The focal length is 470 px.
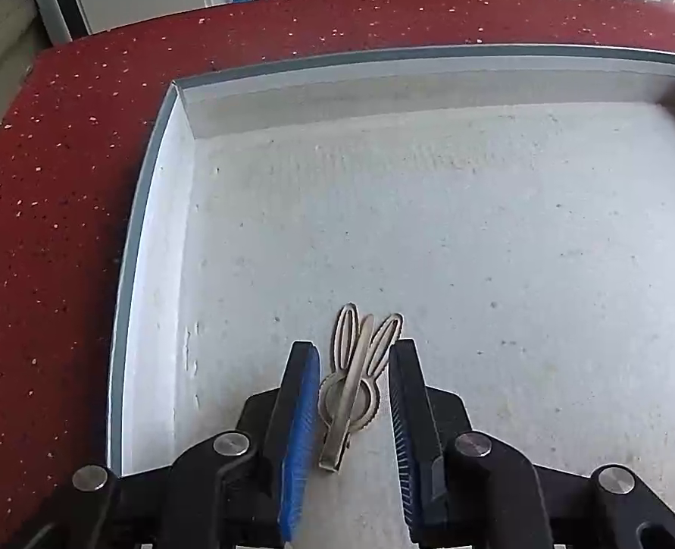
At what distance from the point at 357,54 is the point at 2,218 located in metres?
0.202

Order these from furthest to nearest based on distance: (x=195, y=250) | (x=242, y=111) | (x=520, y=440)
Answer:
(x=242, y=111), (x=195, y=250), (x=520, y=440)

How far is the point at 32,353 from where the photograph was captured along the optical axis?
0.537 feet

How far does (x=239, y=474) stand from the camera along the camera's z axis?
75mm

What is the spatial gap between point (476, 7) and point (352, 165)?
184mm

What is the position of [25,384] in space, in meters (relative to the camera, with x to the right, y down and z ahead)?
(-0.127, 0.047, 0.157)

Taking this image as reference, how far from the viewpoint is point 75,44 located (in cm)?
29.0

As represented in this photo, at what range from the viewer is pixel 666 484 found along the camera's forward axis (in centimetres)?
11.7

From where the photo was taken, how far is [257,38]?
0.873ft

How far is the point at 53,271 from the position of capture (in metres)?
0.184

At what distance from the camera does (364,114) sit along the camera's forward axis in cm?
21.0

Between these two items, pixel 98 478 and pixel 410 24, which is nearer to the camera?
pixel 98 478

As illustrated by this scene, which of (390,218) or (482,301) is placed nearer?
(482,301)

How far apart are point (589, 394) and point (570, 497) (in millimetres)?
81

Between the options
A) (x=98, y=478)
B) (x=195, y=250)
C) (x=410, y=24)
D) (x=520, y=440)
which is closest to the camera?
(x=98, y=478)

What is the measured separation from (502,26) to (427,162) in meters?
0.149

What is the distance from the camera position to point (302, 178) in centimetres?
19.5

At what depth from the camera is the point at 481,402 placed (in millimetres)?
140

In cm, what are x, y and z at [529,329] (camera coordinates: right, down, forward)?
(6.6, 2.0, 15.1)

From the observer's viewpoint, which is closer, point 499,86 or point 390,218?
point 390,218

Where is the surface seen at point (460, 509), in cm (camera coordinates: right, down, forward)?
(2.0, 4.0, 7.0)

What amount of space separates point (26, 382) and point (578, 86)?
0.291m
